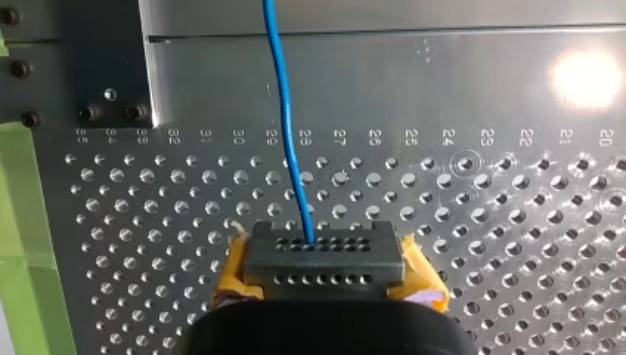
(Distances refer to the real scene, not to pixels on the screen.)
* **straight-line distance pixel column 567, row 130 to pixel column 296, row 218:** 16 centimeters
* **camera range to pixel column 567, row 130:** 24 centimeters
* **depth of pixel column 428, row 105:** 24 centimeters
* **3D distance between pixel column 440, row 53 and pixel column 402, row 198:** 8 centimeters
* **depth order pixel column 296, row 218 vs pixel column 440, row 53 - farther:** pixel column 296, row 218
